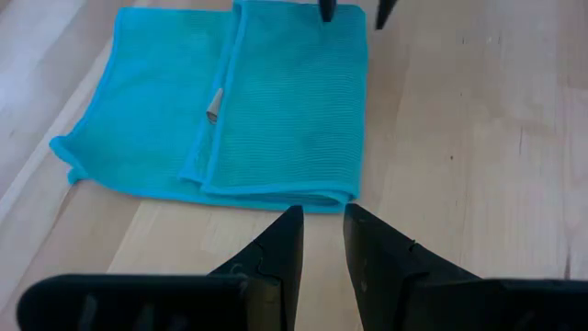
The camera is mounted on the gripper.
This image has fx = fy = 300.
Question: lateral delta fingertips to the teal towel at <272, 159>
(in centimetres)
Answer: 2.6cm to the left.

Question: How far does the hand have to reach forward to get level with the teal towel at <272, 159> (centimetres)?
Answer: 8.2cm.

